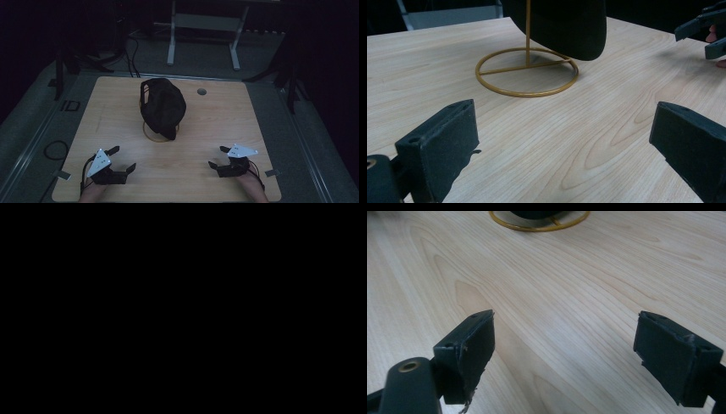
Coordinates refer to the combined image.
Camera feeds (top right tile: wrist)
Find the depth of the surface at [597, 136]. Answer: Approx. 7.3 inches
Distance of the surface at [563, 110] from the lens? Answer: Approx. 8.5 inches
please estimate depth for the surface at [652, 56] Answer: Approx. 14.5 inches
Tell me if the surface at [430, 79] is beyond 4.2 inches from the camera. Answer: Yep
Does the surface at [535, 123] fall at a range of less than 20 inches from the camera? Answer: Yep
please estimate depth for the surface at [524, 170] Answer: Approx. 6.0 inches
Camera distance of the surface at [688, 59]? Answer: Approx. 14.4 inches
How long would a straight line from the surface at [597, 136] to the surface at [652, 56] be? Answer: Approx. 10.8 inches
